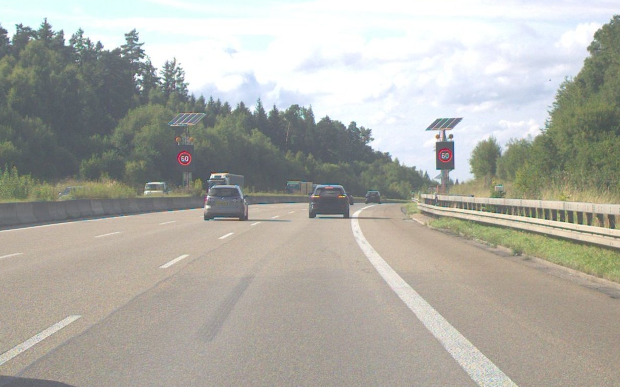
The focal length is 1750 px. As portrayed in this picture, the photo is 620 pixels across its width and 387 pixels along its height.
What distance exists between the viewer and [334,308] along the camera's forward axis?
21427 mm

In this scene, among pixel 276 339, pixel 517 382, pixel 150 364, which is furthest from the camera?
pixel 276 339

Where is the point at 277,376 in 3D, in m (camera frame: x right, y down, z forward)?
(-0.26, 1.44, 13.96)

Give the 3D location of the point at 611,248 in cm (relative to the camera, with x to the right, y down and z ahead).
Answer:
(575, 105, 3348)

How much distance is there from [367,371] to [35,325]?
554 cm

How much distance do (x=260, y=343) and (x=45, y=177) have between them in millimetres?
56370

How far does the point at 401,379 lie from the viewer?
1388 cm

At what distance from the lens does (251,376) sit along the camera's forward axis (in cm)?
1395

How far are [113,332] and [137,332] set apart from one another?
0.26 metres

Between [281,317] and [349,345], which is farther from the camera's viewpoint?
[281,317]

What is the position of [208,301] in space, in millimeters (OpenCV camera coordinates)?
(-1323, 1393, 22798)

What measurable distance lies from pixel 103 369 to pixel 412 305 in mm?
8243

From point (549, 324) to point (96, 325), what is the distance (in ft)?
16.3

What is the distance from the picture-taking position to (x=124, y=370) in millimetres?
14236

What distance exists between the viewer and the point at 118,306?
2125 cm

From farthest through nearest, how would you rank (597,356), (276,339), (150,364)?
1. (276,339)
2. (597,356)
3. (150,364)

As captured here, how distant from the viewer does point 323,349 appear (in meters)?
16.2

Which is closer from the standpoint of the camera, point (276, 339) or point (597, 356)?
point (597, 356)

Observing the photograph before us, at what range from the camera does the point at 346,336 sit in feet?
57.6

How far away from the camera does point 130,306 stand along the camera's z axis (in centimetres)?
2127

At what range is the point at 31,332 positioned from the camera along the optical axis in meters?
17.7

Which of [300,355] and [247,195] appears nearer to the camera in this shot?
[300,355]

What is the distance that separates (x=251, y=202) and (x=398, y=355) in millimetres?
58958
